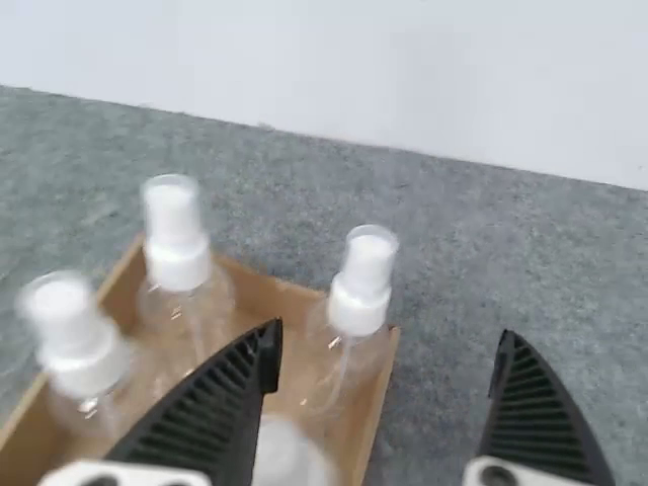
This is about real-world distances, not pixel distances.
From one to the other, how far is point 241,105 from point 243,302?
23.3cm

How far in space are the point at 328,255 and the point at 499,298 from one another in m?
0.140

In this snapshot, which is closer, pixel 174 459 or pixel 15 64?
pixel 174 459

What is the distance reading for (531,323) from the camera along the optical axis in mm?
350

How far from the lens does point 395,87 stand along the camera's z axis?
42.3 centimetres

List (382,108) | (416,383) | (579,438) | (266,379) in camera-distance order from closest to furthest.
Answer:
(579,438), (266,379), (416,383), (382,108)

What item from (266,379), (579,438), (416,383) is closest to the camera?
(579,438)

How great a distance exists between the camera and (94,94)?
485mm

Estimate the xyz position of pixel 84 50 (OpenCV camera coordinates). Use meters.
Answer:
(-0.243, -0.190, 0.449)

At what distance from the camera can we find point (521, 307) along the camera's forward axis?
358 millimetres

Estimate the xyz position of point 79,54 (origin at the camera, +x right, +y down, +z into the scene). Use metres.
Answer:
(-0.251, -0.188, 0.453)

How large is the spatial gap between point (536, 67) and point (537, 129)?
0.064 meters

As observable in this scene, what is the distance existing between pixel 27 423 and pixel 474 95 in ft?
1.334

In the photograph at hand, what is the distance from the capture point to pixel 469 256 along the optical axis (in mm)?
376

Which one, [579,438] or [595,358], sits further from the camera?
[595,358]

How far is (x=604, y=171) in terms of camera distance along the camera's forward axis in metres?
0.469

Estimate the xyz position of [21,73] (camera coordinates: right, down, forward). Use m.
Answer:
(-0.317, -0.174, 0.464)

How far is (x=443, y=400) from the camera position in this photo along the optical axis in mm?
309

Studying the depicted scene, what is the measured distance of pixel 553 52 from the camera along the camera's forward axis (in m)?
0.380

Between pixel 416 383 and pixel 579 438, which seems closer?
pixel 579 438

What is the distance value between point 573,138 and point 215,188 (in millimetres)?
342

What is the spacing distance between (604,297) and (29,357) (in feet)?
1.425

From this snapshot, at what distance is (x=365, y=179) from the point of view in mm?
418
